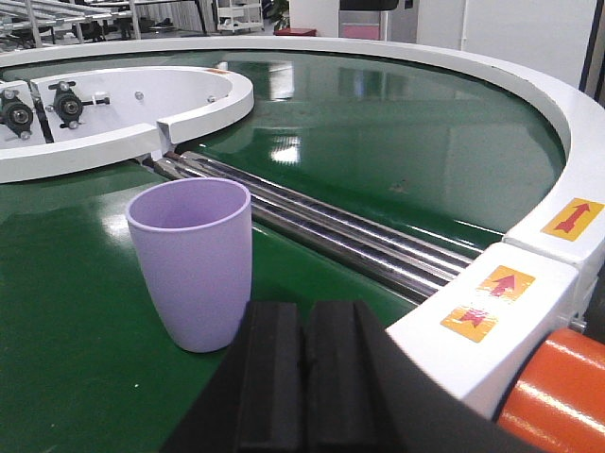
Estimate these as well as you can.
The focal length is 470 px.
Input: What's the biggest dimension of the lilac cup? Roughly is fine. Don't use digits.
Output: twelve centimetres
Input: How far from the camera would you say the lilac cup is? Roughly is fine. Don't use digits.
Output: twenty-seven centimetres
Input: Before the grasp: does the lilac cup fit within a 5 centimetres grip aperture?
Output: no
